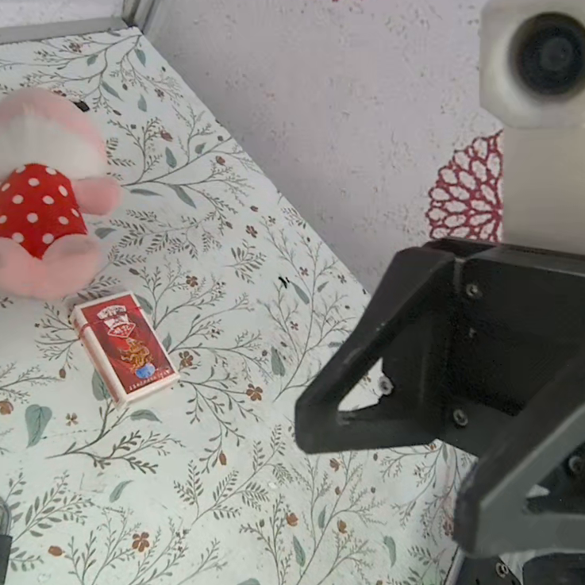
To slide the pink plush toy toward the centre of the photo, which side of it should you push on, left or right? left
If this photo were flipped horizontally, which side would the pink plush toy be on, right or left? right
